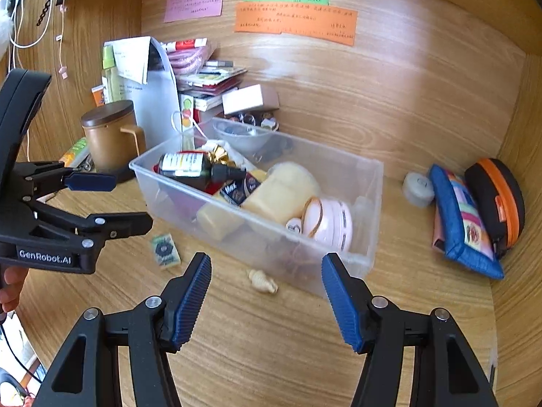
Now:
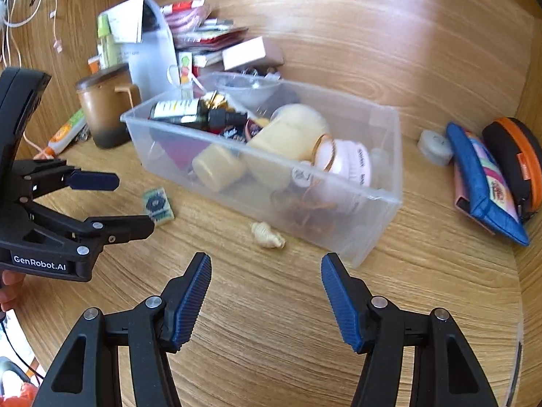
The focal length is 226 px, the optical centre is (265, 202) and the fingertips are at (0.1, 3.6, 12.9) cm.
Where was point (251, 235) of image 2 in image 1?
[249, 280]
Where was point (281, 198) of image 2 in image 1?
[274, 249]
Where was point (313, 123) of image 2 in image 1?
[304, 182]
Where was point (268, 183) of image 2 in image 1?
[263, 234]
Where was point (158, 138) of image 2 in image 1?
[165, 189]
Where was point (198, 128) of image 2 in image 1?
[203, 184]
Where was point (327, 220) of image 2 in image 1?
[313, 270]
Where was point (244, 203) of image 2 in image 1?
[242, 251]
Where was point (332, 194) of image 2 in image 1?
[318, 252]
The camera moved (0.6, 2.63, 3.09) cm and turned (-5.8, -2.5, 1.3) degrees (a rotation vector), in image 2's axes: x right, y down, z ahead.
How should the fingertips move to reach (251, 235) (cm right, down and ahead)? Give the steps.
Match in image 1: (249, 280)
Lens distortion: too large to triangulate
Estimated depth ≈ 18.4 cm
Right of the camera = (x − centre x) × depth ÷ focal length = (251 − 265) × 18.4 ÷ 226 = -1.1 cm
Down from the camera = (y − centre y) × depth ÷ focal length = (235 − 202) × 18.4 ÷ 226 = 2.7 cm
Offset = (right, down, depth) − fingertips = (-1.1, 2.7, 18.4) − (0.1, 3.6, 12.9) = (-1.2, -0.9, 5.5) cm
Between the fingers? no
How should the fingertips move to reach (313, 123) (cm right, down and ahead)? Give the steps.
Match in image 1: (304, 182)
Lens distortion: too large to triangulate
Estimated depth ≈ 18.9 cm
Right of the camera ≈ 4.3 cm
Down from the camera ≈ -7.0 cm
Offset = (right, down, depth) − fingertips = (4.3, -7.0, 18.9) − (0.1, 3.6, 12.9) = (4.2, -10.6, 6.0) cm
Between the fingers? no
